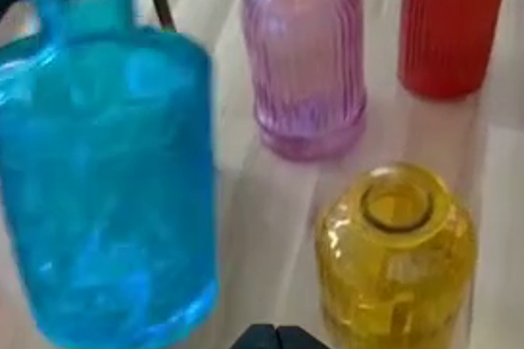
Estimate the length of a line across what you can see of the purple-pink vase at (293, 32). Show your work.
True span ≈ 5.7 cm
Edges: (245, 35), (362, 29)
Span in the image = √((362 - 245)² + (35 - 29)²) = 117 px
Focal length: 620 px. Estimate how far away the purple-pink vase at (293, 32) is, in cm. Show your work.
Depth = focal length · true span / span in the image = 620 · 5.7 / 117 = 30.2 cm
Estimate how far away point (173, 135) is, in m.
0.158
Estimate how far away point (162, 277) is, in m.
0.182
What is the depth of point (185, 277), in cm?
18.6
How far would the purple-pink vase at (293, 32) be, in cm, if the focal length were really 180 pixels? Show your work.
Depth = focal length · true span / span in the image = 180 · 5.7 / 117 = 8.8 cm
